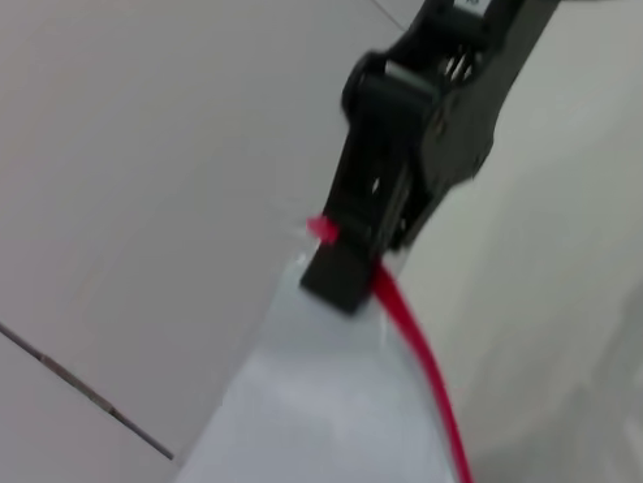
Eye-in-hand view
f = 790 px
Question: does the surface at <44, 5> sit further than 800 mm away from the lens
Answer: Nope.

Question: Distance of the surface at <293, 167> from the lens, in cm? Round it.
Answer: 51 cm.

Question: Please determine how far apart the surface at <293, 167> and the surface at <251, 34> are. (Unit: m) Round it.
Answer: 0.09 m.

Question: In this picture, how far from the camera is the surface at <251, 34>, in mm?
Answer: 518 mm.

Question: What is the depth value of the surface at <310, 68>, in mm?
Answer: 536 mm.

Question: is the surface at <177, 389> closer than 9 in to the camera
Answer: Nope.

